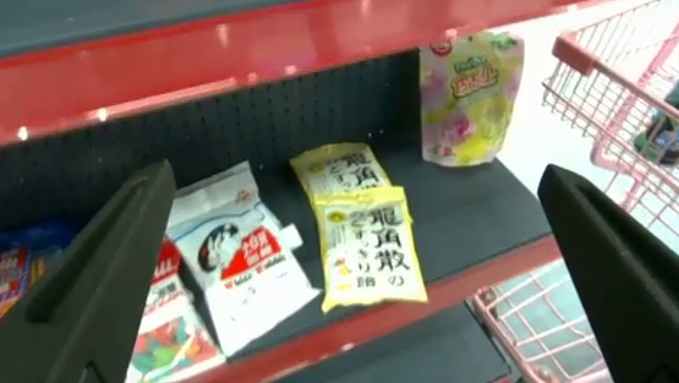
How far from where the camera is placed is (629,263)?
0.090 m

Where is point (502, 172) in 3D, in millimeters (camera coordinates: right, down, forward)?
(264, -30, 780)

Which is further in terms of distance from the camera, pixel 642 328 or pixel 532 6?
pixel 532 6

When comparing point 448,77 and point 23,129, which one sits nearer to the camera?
point 23,129

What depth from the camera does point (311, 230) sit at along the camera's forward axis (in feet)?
2.215

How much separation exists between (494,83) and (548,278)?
2.308 feet

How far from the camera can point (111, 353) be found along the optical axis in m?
0.086

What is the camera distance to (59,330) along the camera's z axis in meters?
0.073

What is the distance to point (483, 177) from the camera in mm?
770

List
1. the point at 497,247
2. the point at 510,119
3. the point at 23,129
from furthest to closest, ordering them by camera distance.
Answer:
the point at 510,119
the point at 497,247
the point at 23,129

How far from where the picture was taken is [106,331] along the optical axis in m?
0.083

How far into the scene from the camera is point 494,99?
29.16 inches

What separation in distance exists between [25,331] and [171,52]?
0.715 feet

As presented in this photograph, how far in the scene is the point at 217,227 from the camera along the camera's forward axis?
62.0 centimetres

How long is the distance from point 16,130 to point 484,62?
2.080ft

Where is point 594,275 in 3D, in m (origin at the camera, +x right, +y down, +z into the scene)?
(0.054, 0.018, 0.101)

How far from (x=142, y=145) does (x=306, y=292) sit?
0.301m

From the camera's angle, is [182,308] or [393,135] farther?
[393,135]

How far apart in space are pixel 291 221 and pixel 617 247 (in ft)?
1.990

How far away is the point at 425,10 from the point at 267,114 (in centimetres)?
42.2

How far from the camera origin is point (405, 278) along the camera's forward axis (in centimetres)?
60.7

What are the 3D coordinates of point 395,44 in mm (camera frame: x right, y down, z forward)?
(36, -94, 307)

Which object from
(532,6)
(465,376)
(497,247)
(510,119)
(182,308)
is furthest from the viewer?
(465,376)
